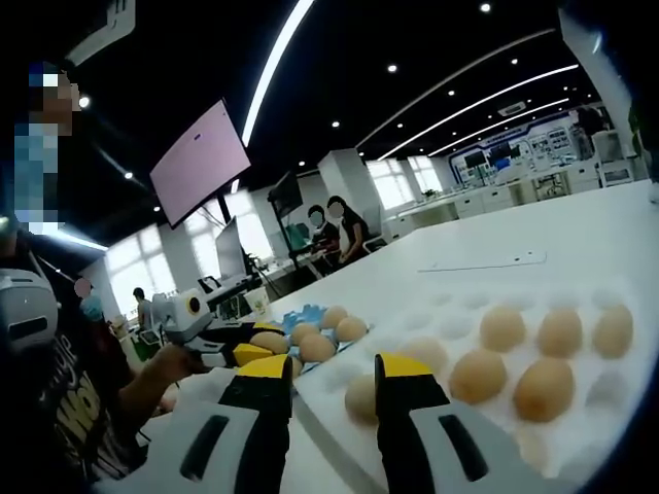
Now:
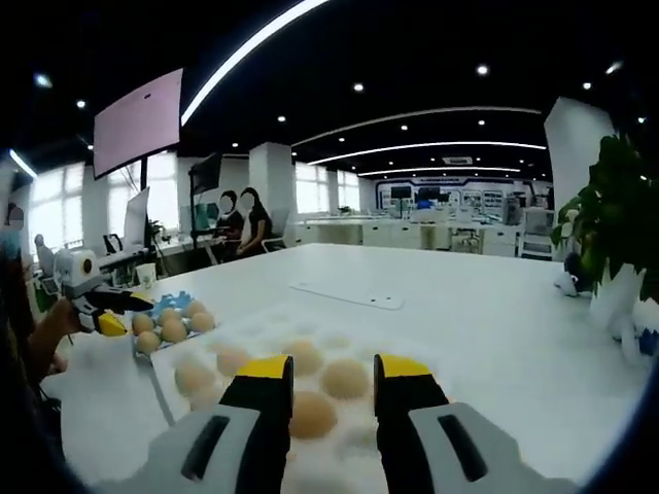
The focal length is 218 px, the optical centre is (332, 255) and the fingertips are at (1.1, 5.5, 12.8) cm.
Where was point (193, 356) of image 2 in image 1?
[356, 371]
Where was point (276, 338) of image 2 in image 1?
[451, 320]
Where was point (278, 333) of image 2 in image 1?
[450, 315]
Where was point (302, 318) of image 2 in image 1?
[462, 294]
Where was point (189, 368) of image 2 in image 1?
[358, 387]
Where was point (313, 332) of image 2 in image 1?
[487, 303]
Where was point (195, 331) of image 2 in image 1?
[345, 342]
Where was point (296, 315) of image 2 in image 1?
[454, 293]
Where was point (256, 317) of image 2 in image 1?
[412, 307]
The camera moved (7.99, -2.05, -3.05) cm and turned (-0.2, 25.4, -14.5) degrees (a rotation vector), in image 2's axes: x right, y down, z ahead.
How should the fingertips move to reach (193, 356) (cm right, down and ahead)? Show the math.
In image 1: (356, 371)
Lens distortion: too large to triangulate
Depth by eye: about 19.5 cm
Right of the camera: about -16.3 cm
Down from the camera: about 11.8 cm
From the fingertips = (right, down, depth) - fingertips = (-16.3, 11.8, 19.5) - (1.1, 5.5, 12.8) = (-17.4, 6.3, 6.7) cm
Between the fingers? no
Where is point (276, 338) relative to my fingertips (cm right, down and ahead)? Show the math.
In image 1: (451, 320)
Lens distortion: too large to triangulate
Depth by eye: about 25.3 cm
Right of the camera: about -7.0 cm
Down from the camera: about 10.4 cm
From the fingertips = (right, down, depth) - fingertips = (-7.0, 10.4, 25.3) - (1.1, 5.5, 12.8) = (-8.1, 4.9, 12.5) cm
Between the fingers? no
